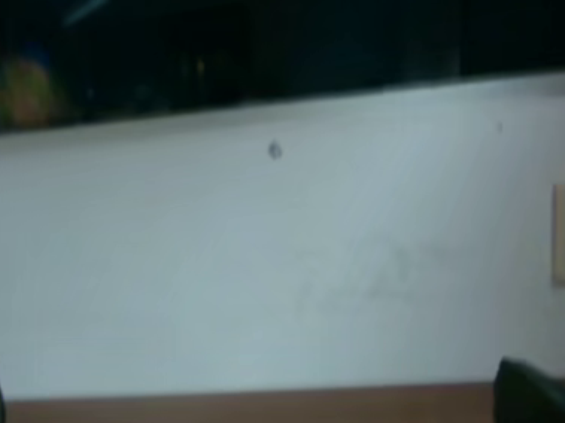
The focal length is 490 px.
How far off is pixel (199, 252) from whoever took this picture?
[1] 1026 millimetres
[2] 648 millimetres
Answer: [2] 648 millimetres
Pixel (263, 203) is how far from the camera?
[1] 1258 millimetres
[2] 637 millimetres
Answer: [2] 637 millimetres
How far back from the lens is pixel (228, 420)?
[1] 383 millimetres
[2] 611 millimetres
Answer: [2] 611 millimetres
